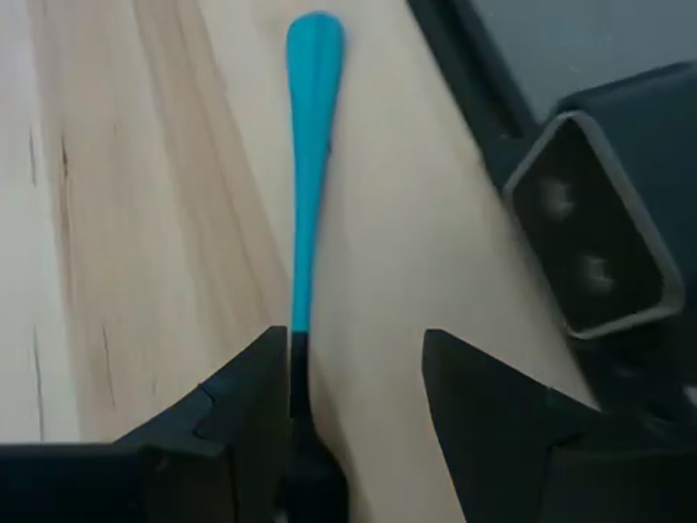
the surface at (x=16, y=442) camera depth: 0.134 metres.
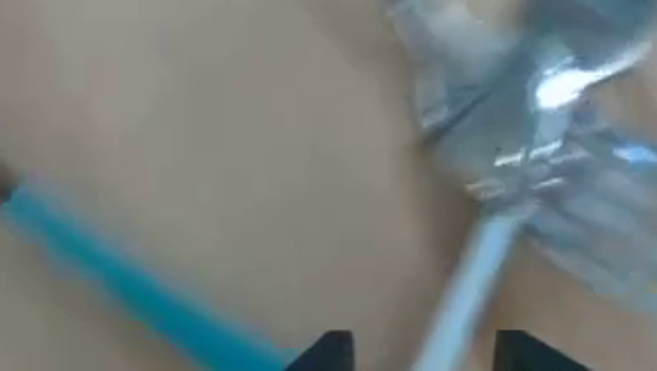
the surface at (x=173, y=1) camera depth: 0.140 metres.
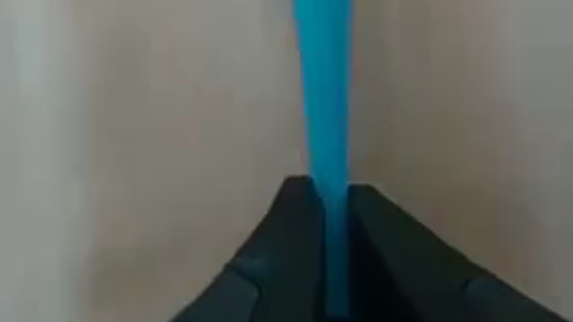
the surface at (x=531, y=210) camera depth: 0.110 metres.
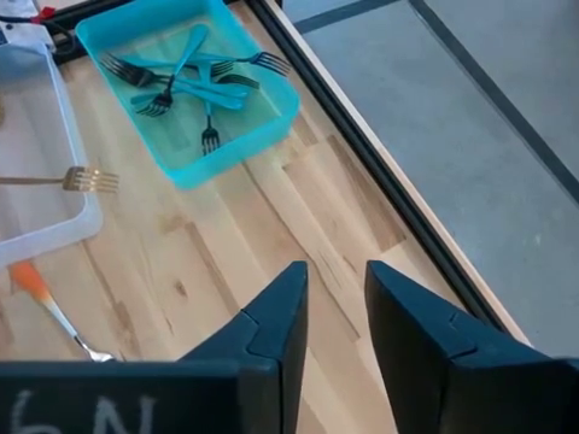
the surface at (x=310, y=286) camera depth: 0.464 metres.
